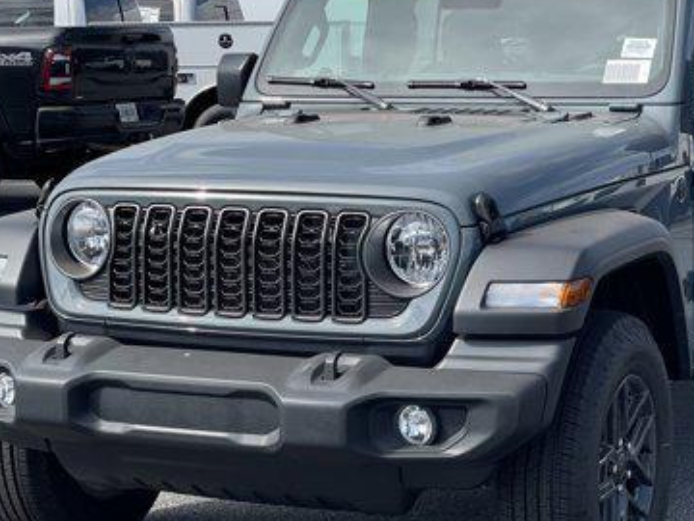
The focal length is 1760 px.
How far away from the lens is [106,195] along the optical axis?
497cm

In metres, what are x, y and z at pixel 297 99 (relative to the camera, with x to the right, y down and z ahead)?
(-0.17, -0.56, 6.16)

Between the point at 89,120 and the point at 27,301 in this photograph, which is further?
the point at 89,120

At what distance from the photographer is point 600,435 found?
4.67 m

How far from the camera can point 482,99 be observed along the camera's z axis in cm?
579

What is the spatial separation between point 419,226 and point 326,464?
657 mm

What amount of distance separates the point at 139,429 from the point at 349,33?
2.17 metres

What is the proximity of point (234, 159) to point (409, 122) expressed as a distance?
791 mm

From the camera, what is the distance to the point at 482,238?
4589 millimetres

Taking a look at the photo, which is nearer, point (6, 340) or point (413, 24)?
point (6, 340)

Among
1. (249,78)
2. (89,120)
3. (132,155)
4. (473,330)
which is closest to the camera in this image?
(473,330)

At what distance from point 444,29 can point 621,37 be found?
63cm

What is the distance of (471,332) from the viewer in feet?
14.6

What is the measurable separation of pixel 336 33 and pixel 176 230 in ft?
5.80

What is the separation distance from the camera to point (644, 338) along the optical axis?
492 cm

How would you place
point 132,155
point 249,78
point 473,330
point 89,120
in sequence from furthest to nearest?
point 89,120
point 249,78
point 132,155
point 473,330

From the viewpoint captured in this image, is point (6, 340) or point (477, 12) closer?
point (6, 340)

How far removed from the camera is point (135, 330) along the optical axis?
4.92 metres

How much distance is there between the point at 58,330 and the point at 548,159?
149cm

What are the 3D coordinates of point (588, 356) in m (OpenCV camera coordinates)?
(0.65, 0.26, 4.69)

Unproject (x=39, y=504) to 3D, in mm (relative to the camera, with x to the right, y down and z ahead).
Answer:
(-920, 730, 5346)

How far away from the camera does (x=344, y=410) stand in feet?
14.3

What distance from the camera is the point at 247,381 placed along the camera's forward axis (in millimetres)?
4530
